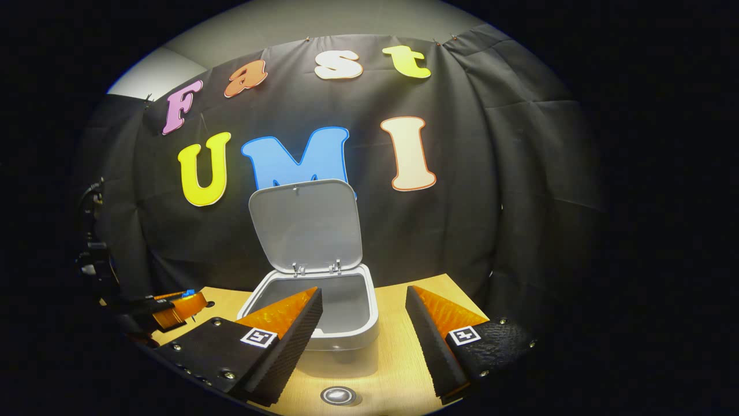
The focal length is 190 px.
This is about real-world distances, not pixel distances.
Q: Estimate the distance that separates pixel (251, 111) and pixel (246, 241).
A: 54.6 centimetres
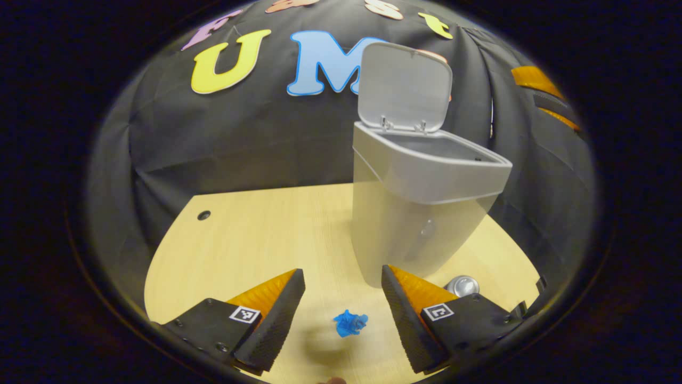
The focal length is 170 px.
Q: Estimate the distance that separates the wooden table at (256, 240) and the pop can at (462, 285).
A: 46.1 centimetres
